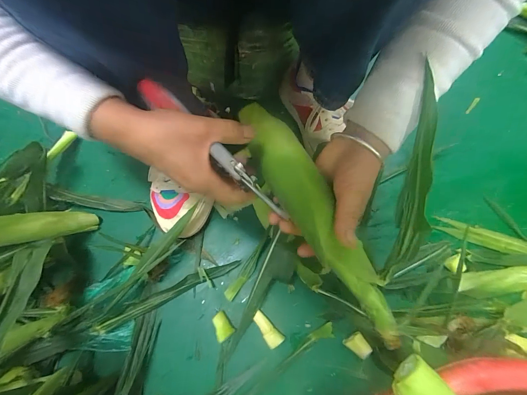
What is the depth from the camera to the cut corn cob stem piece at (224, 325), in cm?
39.0
